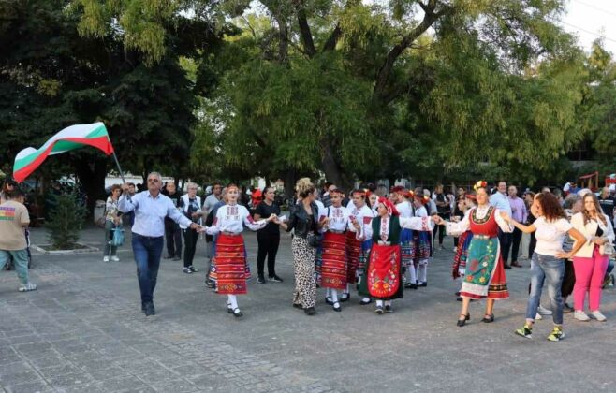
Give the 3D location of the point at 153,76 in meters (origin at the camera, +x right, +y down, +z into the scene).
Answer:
(-5.72, -4.44, 20.75)

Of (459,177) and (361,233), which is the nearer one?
(361,233)

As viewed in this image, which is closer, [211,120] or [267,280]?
[267,280]

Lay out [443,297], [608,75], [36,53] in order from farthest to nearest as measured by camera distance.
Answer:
[608,75], [36,53], [443,297]

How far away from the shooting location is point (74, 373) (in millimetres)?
5039

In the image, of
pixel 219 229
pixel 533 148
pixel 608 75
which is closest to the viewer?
pixel 219 229

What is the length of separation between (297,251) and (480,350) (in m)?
2.69

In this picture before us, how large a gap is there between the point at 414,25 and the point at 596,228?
30.4ft

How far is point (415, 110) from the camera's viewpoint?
17125 mm

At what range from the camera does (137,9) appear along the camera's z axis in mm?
14211

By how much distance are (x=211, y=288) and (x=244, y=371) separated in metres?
4.19

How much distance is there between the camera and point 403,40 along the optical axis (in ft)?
50.1

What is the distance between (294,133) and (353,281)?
585cm

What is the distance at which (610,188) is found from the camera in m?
17.3

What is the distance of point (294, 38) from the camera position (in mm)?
16984

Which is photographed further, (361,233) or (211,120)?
(211,120)

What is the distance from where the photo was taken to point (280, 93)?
1360cm

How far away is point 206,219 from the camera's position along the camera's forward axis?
9.98 m

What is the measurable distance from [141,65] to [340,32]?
359 inches

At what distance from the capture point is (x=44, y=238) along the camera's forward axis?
54.3 feet

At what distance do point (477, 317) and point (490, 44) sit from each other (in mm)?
9977

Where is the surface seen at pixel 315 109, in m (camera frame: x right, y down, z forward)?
(0.17, -2.13, 13.84)

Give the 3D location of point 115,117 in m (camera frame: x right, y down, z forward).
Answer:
(-6.81, -2.80, 19.88)
